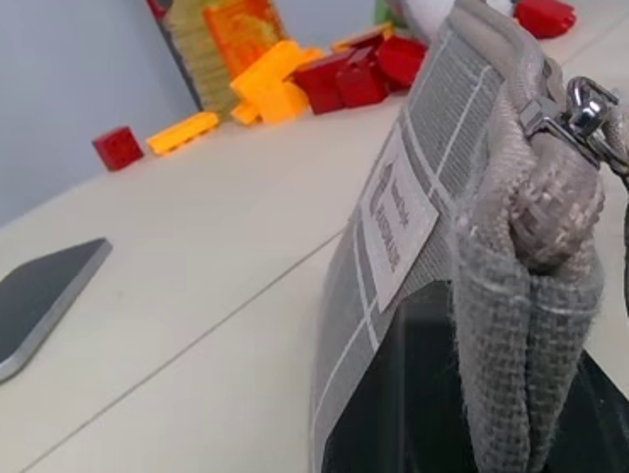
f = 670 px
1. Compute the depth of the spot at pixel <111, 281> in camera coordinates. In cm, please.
38.4
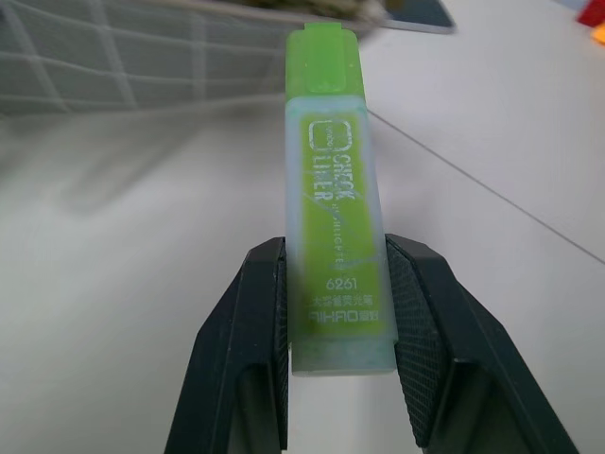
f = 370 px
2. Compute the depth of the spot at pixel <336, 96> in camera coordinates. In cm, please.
10.6
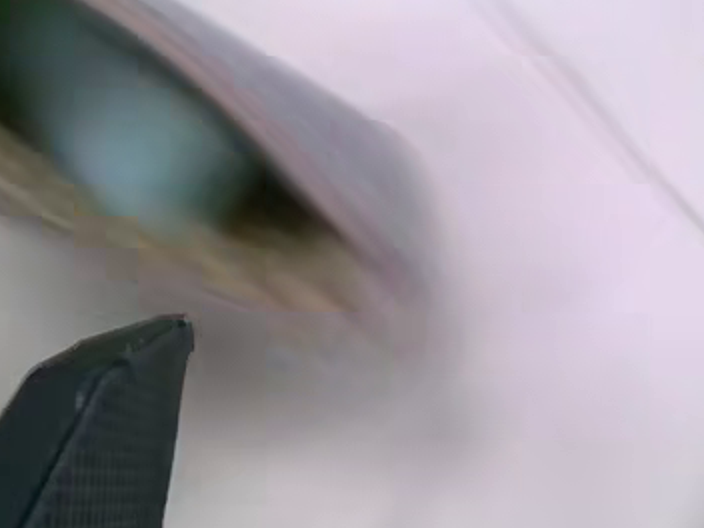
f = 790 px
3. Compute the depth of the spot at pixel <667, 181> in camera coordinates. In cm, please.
27.2
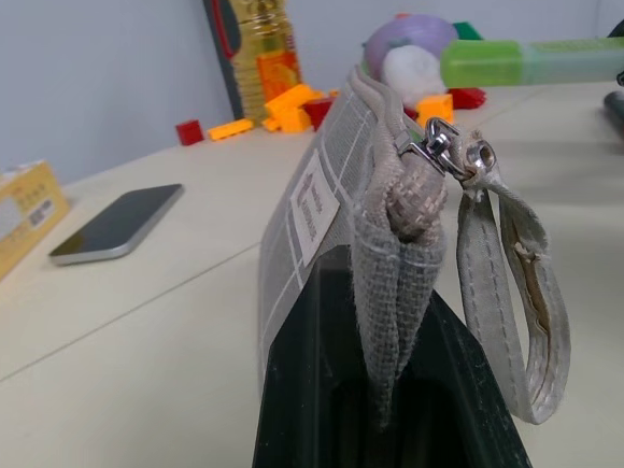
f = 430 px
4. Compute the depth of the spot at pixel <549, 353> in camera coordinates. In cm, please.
9.4
